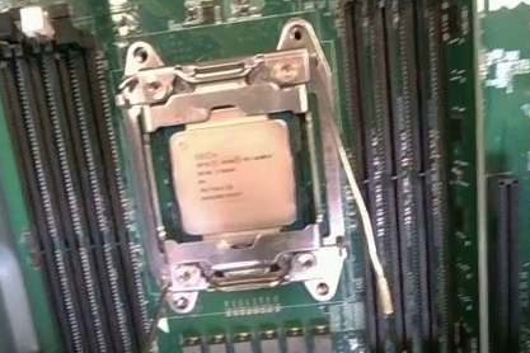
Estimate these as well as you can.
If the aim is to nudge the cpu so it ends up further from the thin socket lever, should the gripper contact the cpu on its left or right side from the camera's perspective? Right
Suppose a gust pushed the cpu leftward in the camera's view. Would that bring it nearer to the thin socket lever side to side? No
